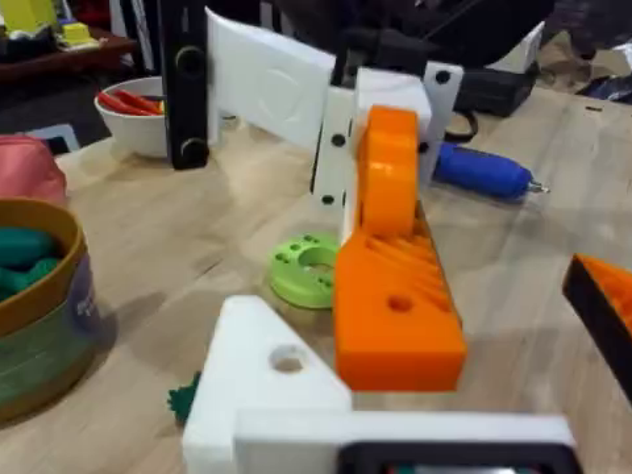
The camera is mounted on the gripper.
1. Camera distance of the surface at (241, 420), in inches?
4.3 in
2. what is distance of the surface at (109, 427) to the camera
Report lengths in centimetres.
31.8 cm
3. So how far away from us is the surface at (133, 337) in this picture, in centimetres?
38.1 cm
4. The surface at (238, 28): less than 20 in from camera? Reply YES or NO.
YES
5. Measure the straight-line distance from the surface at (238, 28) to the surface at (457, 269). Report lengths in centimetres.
28.2 cm
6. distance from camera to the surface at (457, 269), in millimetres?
445 mm
